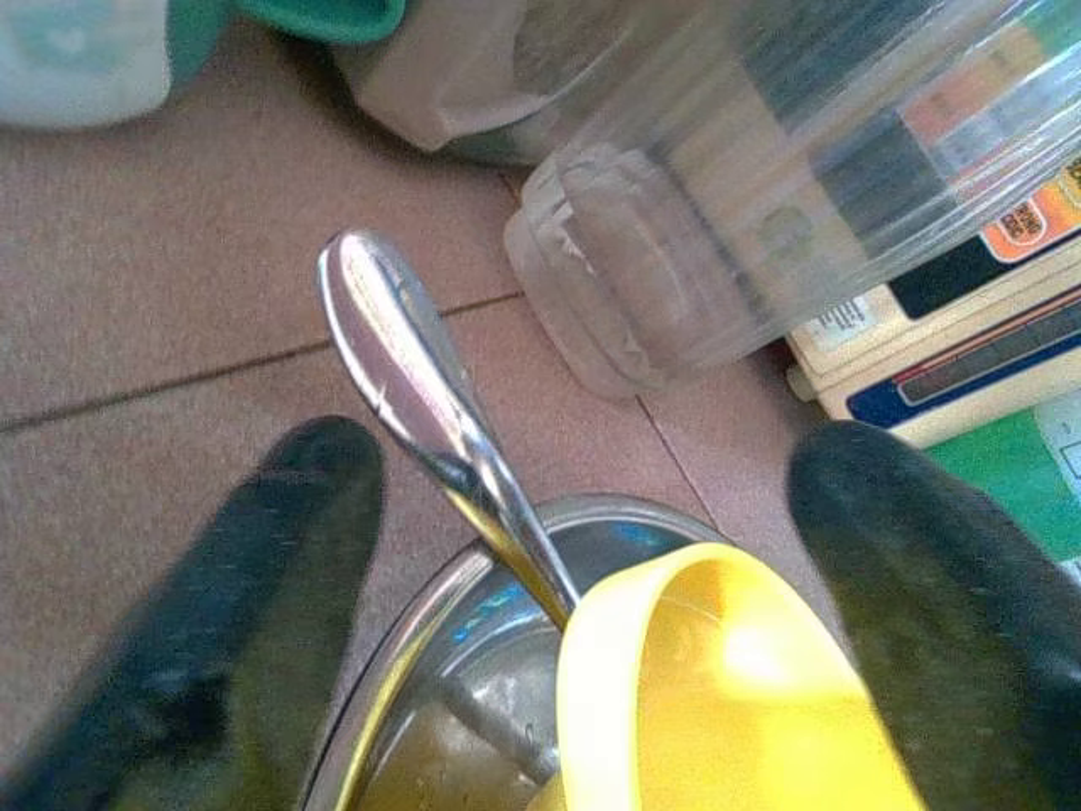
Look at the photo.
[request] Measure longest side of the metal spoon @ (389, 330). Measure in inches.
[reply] 2.3 in
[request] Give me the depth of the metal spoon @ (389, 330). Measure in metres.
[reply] 0.101 m
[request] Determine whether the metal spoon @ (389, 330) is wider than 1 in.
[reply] nope
